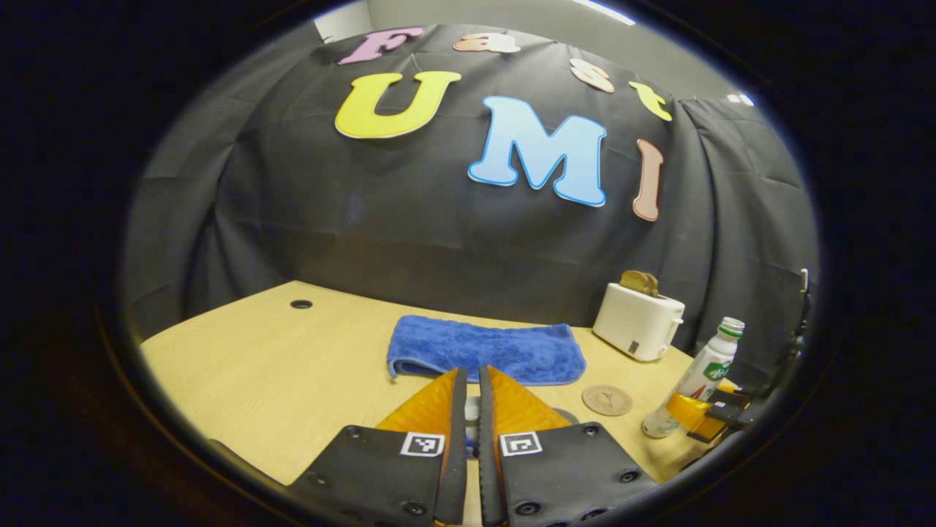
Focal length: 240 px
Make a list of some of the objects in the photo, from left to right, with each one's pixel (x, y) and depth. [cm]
1. yellow letter U: [356, 118], 51.1 cm
2. blue letter M: [514, 122], 58.6 cm
3. blue towel: [550, 355], 41.6 cm
4. round wooden coaster: [604, 400], 29.2 cm
5. white toaster: [643, 326], 46.1 cm

